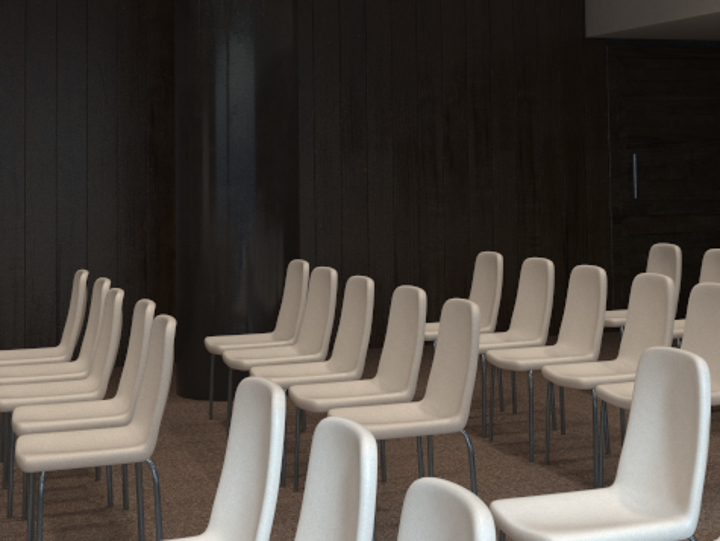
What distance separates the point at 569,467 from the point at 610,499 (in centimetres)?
247

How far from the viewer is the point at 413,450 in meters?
6.86

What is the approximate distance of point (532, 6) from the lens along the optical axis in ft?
35.2

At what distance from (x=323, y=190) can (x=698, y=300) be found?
4801 millimetres

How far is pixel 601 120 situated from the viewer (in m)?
11.0

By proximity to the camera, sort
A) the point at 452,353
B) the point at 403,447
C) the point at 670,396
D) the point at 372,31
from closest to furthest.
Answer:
the point at 670,396
the point at 452,353
the point at 403,447
the point at 372,31

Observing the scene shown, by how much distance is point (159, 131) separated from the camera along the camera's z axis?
9.85m

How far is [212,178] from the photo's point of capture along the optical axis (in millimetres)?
8289

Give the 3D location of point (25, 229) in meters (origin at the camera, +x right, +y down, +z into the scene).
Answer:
(-2.38, -0.31, 9.63)

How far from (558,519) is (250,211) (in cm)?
478

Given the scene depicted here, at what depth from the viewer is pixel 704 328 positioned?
5.87 metres

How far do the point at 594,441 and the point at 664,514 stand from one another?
2.23 meters

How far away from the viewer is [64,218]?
31.8ft

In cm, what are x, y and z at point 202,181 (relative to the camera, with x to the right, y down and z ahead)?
(-98, -56, 832)

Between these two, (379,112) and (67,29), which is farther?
(379,112)

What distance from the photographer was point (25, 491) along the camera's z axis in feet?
18.9

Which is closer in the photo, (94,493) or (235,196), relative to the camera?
(94,493)

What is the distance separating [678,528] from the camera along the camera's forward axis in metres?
3.66

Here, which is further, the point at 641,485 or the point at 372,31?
the point at 372,31

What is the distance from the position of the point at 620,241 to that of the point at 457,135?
1724mm

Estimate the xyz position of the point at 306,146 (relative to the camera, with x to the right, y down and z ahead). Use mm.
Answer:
(-408, -956, 10220)

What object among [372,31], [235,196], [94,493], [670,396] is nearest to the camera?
[670,396]

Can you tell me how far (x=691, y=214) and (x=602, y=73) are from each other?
148 cm
